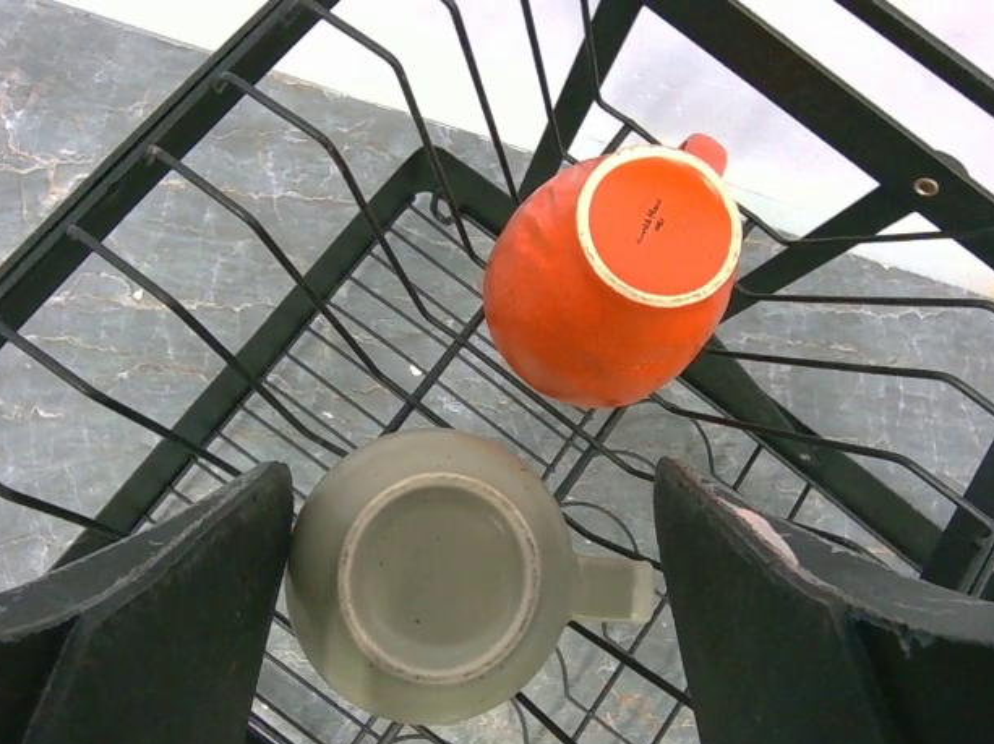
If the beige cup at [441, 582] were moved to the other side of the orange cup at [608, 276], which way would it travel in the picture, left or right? right
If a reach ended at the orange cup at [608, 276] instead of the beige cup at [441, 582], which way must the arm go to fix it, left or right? left
